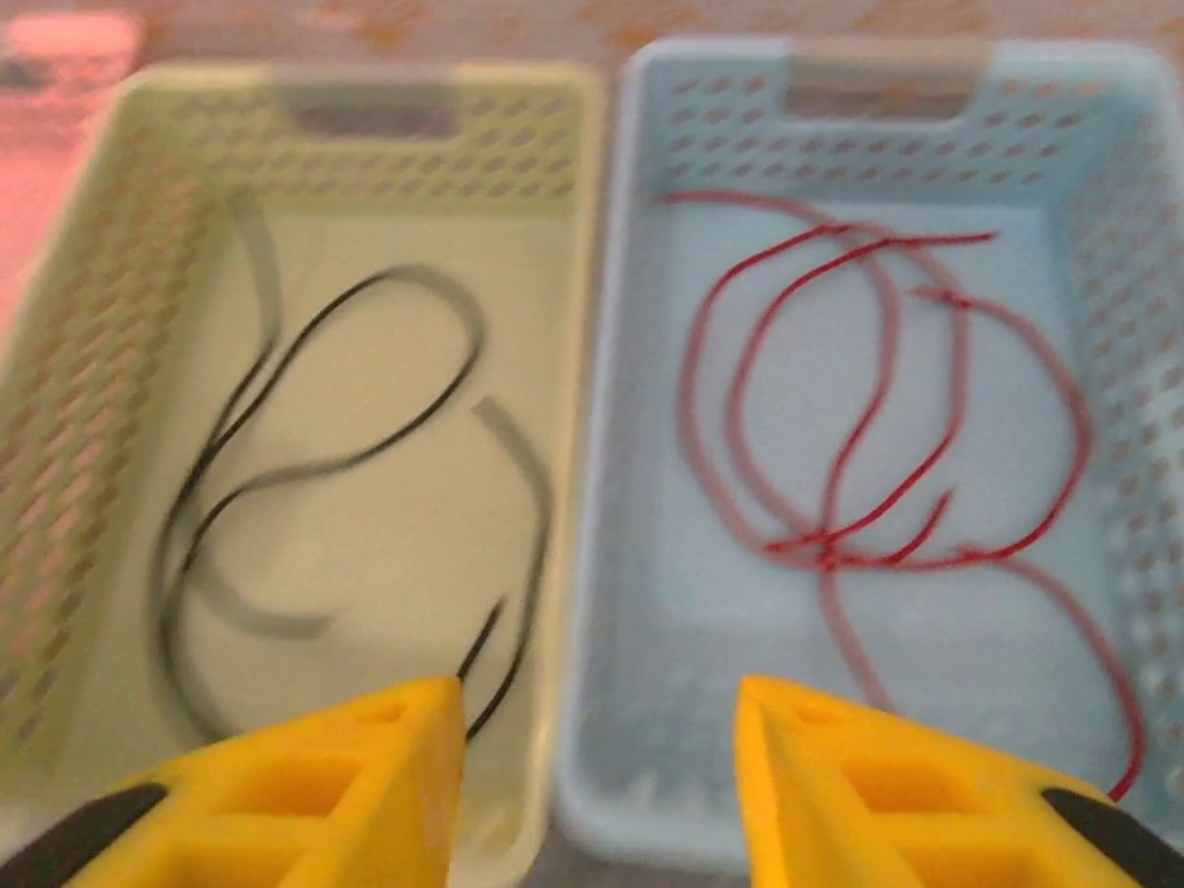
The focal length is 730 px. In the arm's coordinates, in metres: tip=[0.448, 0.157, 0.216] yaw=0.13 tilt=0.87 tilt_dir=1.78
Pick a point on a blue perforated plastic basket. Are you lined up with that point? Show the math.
Blue perforated plastic basket: pixel (1038, 143)
Going straight down, the gripper lands at: (648, 740)
Gap right in the picture ≈ 0.179 m
Gap up in the picture ≈ 0.240 m
Picture right, in the arm's axes = (cos(yaw), sin(yaw)) = (cos(0.13), sin(0.13)) = (0.992, 0.130)
Picture up, in the arm's axes = (-sin(yaw), cos(yaw)) = (-0.130, 0.992)
Move = gap right · picture right + gap up · picture up = 0.179 · (0.992, 0.130) + 0.240 · (-0.130, 0.992) = (0.146, 0.261) m
Goal = tip + move = (0.448, 0.157) + (0.146, 0.261) = (0.594, 0.418) m
Distance to move = √(0.146² + 0.261²) = 0.299 m
Lined up (within 0.02 m)? 0.299 ≥ 0.02, so no
